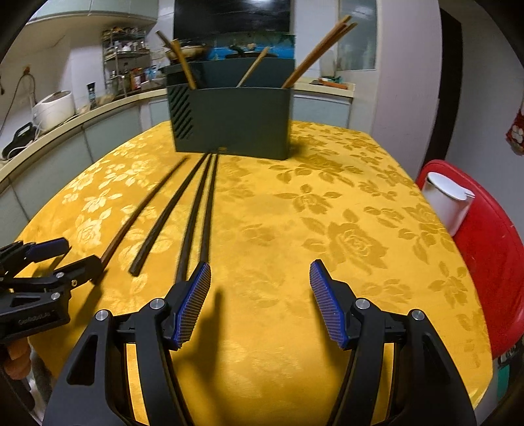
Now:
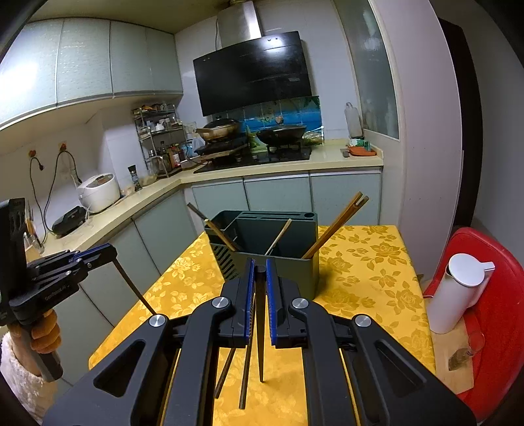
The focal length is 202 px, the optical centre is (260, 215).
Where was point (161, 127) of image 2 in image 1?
[128, 48]
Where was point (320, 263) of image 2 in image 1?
[291, 137]
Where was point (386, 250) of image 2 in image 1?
[362, 143]
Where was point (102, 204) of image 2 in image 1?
[54, 119]
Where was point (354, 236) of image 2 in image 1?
[325, 130]
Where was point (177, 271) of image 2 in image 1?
[120, 151]
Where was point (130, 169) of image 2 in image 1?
[89, 86]
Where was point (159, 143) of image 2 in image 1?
[122, 65]
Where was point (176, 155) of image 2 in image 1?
[137, 77]
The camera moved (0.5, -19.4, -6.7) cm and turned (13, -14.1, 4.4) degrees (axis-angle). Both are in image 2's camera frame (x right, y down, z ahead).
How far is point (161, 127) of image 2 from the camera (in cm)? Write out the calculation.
Match in image 1: (128, 48)
Lens distortion: too large to triangulate
Depth: about 132.4 cm
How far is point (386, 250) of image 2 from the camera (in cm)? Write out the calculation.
Match in image 1: (362, 143)
Lens distortion: too large to triangulate
Depth: about 44.2 cm
